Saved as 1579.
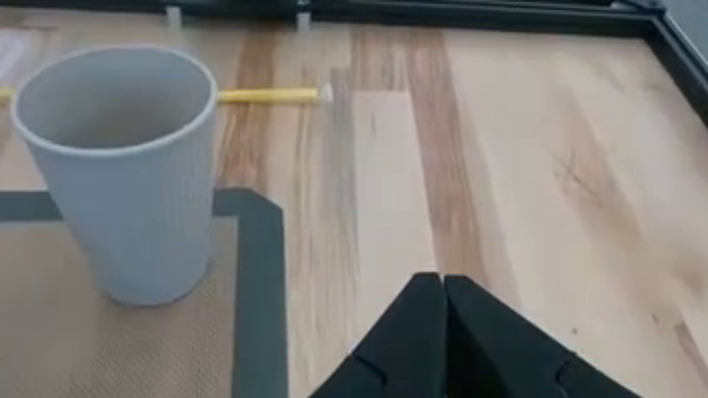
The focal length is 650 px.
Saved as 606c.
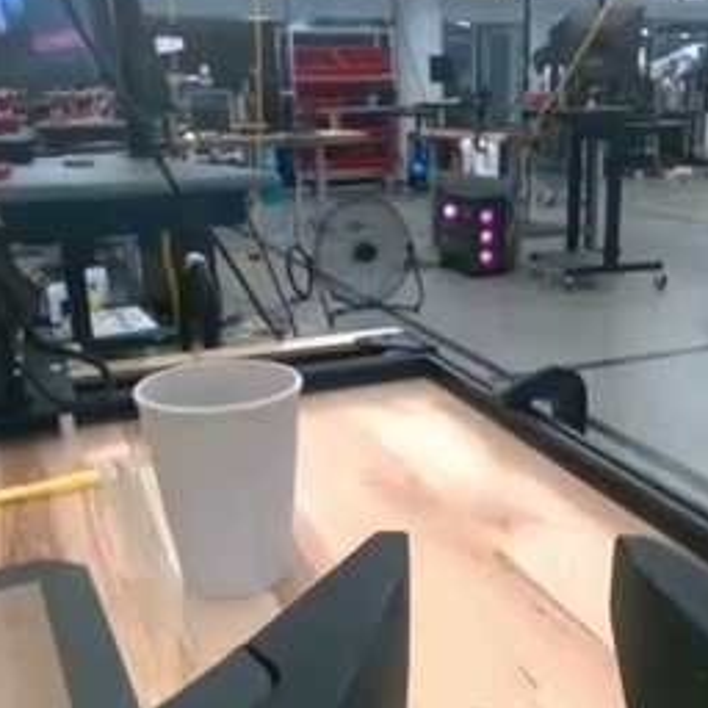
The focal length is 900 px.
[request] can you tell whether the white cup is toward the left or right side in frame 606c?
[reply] left
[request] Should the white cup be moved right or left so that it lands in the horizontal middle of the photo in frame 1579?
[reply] right
